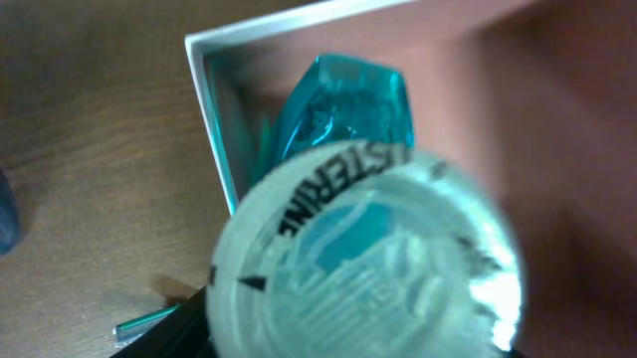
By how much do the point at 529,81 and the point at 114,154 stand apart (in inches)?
10.52

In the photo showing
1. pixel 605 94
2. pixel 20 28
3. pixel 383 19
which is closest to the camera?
pixel 383 19

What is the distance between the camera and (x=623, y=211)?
171 mm

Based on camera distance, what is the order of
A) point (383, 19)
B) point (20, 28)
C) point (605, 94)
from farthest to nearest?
1. point (20, 28)
2. point (605, 94)
3. point (383, 19)

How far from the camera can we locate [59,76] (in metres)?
0.195

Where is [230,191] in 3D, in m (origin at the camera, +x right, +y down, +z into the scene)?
(-0.031, 0.004, 0.114)

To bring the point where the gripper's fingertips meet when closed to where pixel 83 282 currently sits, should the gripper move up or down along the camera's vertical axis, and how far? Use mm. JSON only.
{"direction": "down", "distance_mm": 33}

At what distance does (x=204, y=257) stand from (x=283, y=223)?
16.9cm

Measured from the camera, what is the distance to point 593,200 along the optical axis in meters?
0.188

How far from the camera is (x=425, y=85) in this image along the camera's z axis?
0.206 metres

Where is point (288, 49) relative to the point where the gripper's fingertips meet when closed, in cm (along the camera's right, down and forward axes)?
(-1.3, -9.0, 4.5)

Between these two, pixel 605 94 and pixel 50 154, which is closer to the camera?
pixel 605 94

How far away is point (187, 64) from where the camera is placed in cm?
19.8

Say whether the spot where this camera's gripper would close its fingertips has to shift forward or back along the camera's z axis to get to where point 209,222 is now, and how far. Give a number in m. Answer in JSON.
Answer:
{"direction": "forward", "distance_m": 0.111}

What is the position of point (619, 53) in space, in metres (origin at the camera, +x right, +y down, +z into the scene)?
(0.144, -0.061, 0.153)

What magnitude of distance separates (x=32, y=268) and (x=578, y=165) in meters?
0.347

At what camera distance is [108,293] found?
8.16 inches

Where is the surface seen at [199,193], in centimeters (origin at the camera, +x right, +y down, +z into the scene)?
(-7.6, 0.9, 20.4)

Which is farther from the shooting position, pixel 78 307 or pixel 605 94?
pixel 78 307

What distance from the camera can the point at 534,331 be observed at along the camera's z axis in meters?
0.197

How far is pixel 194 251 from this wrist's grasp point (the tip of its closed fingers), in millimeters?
138

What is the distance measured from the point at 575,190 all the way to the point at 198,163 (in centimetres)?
23.6

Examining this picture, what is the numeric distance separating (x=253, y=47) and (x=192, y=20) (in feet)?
0.328

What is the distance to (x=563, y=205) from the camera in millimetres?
209

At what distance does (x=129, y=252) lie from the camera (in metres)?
0.206

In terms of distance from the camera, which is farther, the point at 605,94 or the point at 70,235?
the point at 70,235

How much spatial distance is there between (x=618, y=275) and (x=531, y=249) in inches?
1.71
